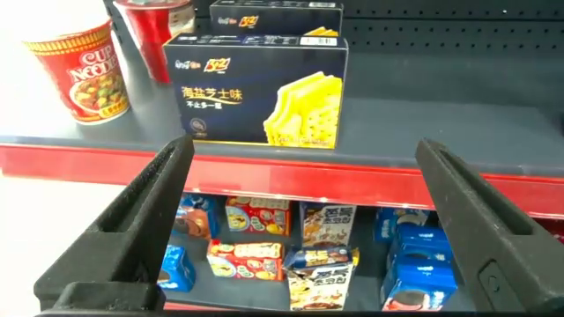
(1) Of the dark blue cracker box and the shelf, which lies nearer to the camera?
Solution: The dark blue cracker box
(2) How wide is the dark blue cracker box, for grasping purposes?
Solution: 114 mm
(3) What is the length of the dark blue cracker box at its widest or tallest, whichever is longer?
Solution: 174 mm
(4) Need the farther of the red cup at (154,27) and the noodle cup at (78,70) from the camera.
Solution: The red cup
